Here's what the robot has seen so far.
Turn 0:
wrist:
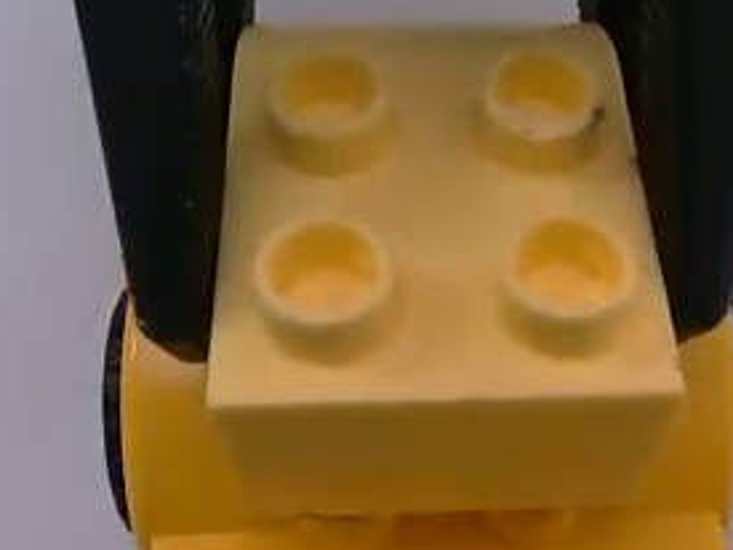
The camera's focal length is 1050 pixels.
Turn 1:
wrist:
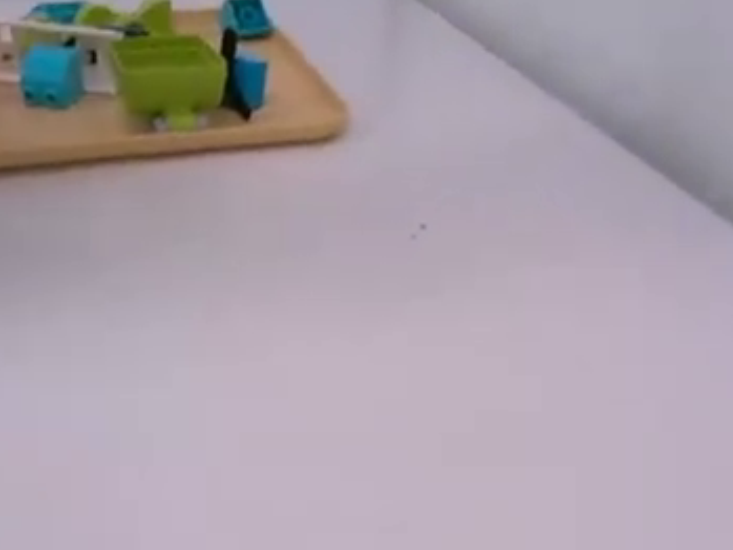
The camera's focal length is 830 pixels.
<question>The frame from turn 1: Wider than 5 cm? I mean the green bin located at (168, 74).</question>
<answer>Yep</answer>
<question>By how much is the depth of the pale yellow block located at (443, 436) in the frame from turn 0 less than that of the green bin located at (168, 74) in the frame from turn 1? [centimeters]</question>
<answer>42.1 cm</answer>
